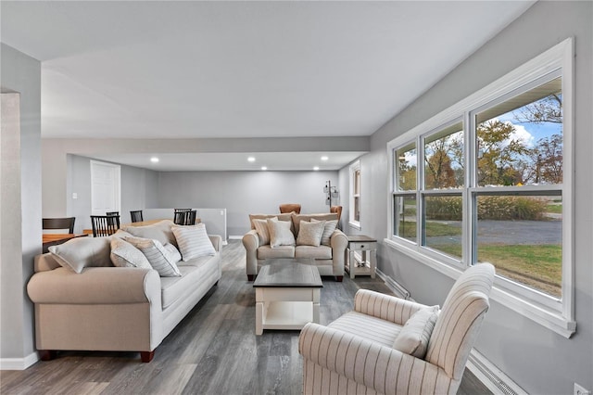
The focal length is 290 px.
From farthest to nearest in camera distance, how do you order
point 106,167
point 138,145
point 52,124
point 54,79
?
point 106,167 > point 138,145 > point 52,124 > point 54,79

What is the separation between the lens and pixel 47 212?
5.36 m

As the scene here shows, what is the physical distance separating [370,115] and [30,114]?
3.58m

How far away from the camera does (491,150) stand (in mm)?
2199

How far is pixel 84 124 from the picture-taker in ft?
14.4

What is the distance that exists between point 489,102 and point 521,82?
1.19 ft

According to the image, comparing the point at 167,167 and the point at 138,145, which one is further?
the point at 167,167

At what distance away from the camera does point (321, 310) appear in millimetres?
3281

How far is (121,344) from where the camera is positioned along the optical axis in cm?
226

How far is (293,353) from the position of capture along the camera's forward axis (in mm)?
2385

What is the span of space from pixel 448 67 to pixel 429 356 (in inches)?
91.1

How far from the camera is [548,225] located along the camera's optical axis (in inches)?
68.0

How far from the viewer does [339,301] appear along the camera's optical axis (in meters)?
3.55

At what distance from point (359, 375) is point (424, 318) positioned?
47 centimetres

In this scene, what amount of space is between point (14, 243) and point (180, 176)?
23.9 ft

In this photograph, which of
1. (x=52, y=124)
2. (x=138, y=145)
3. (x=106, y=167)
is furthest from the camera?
(x=106, y=167)

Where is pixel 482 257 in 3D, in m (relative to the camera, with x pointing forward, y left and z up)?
(2.34, -1.50, -0.48)

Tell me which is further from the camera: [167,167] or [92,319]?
[167,167]

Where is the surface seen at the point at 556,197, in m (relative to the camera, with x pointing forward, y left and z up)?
(1.62, -1.46, 0.00)

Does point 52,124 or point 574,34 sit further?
point 52,124

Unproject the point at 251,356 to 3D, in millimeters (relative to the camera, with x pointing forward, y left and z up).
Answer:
(2342, 363, -1284)

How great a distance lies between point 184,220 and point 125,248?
13.8ft

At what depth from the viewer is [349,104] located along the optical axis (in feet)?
11.4
